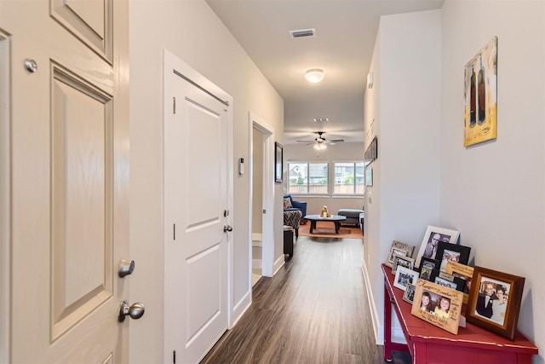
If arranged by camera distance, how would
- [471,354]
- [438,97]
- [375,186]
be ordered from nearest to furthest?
[471,354] < [438,97] < [375,186]

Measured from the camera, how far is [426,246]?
210 cm

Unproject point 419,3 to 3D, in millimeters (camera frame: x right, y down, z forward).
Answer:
(1036, -1255, 2219)

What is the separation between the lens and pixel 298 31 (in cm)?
268

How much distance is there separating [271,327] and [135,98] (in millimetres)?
2187

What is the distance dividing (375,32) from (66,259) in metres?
2.79

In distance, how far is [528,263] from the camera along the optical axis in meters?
1.21

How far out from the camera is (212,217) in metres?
2.34

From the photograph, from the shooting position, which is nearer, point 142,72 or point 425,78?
point 142,72

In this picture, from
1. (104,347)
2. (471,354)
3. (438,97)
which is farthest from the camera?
(438,97)

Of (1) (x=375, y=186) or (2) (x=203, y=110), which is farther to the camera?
(1) (x=375, y=186)

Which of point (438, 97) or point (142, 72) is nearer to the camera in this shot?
point (142, 72)

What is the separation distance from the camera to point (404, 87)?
2.35 meters

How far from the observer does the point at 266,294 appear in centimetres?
359

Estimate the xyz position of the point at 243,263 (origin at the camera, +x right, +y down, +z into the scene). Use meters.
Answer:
(-0.28, 0.80, 3.09)

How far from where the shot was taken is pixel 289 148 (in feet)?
34.9

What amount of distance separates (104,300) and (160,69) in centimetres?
128

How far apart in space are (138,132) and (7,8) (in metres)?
1.04

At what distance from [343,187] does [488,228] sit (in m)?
8.77

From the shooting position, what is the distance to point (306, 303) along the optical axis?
332 centimetres

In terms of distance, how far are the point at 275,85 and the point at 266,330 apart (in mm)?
2979

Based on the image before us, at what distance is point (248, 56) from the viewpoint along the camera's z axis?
10.5 feet

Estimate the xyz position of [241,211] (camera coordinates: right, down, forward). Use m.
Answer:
(-0.30, 0.28, 3.00)
